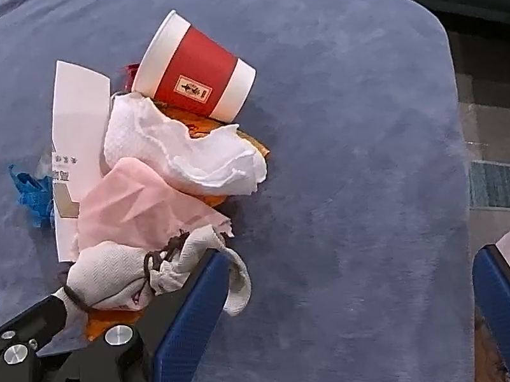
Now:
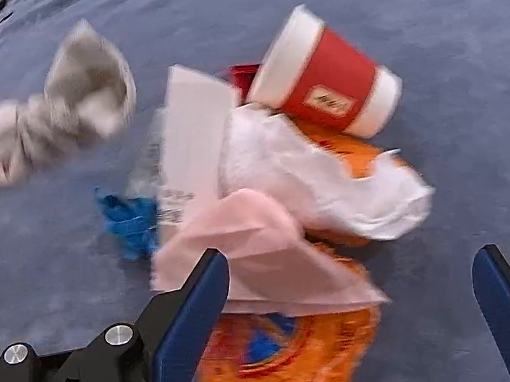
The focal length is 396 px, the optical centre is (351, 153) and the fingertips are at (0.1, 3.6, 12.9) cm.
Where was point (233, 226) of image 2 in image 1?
[126, 190]
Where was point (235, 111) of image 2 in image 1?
[118, 97]
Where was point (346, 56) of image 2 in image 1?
[206, 51]
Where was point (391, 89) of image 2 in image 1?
[245, 79]
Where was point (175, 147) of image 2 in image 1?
[60, 121]
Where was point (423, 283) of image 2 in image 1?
[267, 241]
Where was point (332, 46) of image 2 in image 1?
[195, 42]
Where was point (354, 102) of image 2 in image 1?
[211, 89]
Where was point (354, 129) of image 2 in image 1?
[217, 114]
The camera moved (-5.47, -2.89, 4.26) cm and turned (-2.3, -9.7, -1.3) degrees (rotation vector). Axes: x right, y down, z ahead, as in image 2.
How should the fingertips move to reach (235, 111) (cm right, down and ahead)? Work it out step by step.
Match in image 1: (118, 97)
Lens distortion: too large to triangulate
Depth ≈ 23.5 cm
Right of the camera ≈ -7.1 cm
Down from the camera ≈ -2.6 cm
From the fingertips = (right, down, depth) - fingertips = (-7.1, -2.6, 23.5) - (0.1, 3.6, 12.9) = (-7.2, -6.2, 10.6) cm
Would closing now pinch that exact spot? no
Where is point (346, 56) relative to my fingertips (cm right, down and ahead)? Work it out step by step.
Match in image 1: (206, 51)
Lens distortion: too large to triangulate
Depth ≈ 24.7 cm
Right of the camera ≈ -0.3 cm
Down from the camera ≈ -6.2 cm
From the fingertips = (right, down, depth) - fingertips = (-0.3, -6.2, 24.7) - (0.1, 3.6, 12.9) = (-0.4, -9.8, 11.8) cm
Would closing now pinch that exact spot? no
